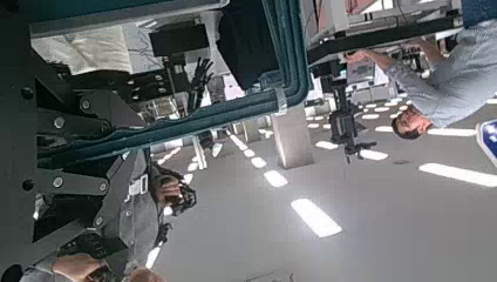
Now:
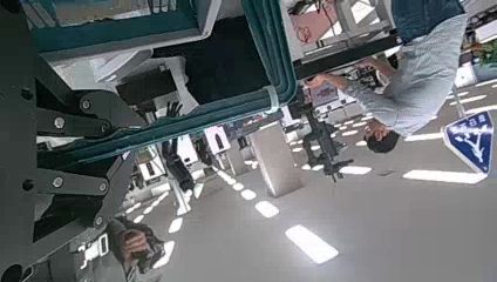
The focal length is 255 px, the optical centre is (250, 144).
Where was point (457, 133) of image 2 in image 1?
[492, 133]
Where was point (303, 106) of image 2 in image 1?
[336, 81]
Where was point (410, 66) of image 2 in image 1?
[465, 53]
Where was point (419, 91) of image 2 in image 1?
[468, 81]
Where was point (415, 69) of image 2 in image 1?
[470, 58]
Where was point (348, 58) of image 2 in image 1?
[395, 36]
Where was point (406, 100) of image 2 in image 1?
[451, 90]
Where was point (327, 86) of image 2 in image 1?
[366, 63]
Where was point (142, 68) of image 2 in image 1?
[176, 20]
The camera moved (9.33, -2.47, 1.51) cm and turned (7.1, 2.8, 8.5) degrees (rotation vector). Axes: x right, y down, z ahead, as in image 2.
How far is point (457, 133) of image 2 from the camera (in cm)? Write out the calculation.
In image 1: (492, 133)
Lens distortion: small
Corrected for the turn = (492, 133) rotated by (-7.1, -2.8, -8.5) degrees = (466, 131)
Parallax in x = 466 - 457 = 9 px, too small to triangulate
Depth ≈ 210.5 cm
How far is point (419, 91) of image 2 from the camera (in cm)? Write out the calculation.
In image 1: (468, 81)
Lens distortion: small
Corrected for the turn = (468, 81) rotated by (-7.1, -2.8, -8.5) degrees = (433, 87)
Parallax in x = 433 - 419 = 14 px
Pixels from centre = 433 - 250 = 183 px
Depth = (focal length · move right - pixels from centre · move ahead) / parallax = (255 · 9.33 - 183 · 1.51) / 14 = (2379.15 - 276.33) / 14 = 2102.82 / 14 = 150.2 cm
